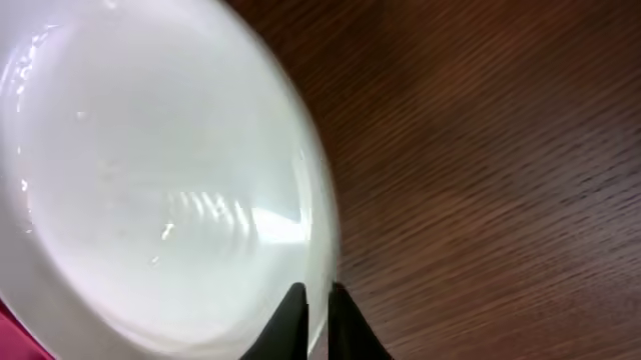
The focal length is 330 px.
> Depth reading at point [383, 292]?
151 millimeters.
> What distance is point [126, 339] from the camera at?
168 millimeters.
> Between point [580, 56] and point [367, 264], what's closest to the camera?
Point [580, 56].
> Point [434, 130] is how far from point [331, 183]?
47 millimeters.
